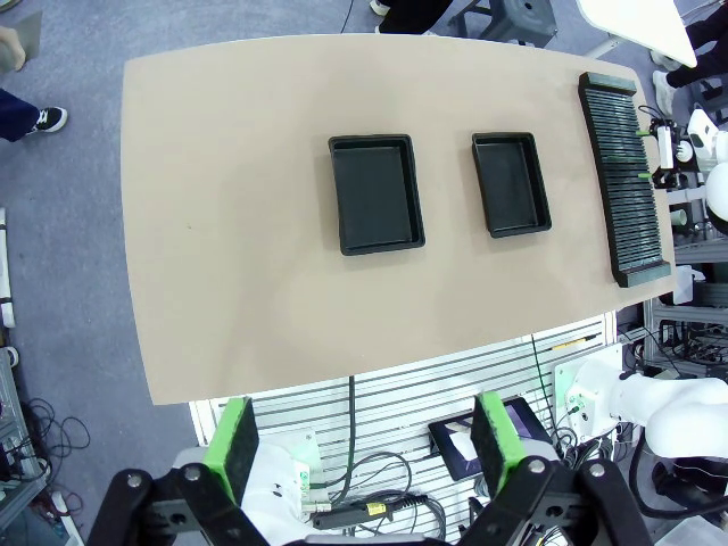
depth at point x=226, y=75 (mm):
608
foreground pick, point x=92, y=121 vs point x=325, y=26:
point x=92, y=121
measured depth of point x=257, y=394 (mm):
756
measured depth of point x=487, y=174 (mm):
714
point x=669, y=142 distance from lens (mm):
551
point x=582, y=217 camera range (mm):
767
